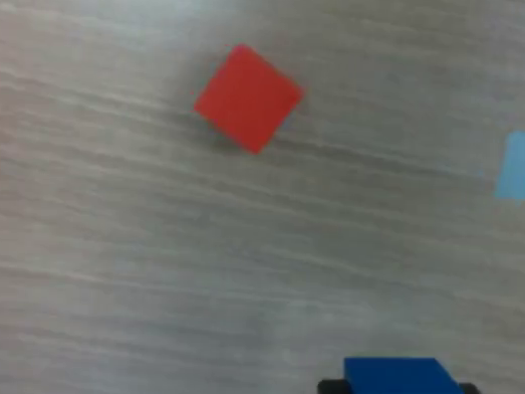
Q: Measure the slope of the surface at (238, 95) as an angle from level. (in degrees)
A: 1°
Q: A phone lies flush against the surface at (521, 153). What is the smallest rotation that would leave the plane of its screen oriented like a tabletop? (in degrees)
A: 0°
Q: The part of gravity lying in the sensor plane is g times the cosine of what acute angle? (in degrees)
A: 76°
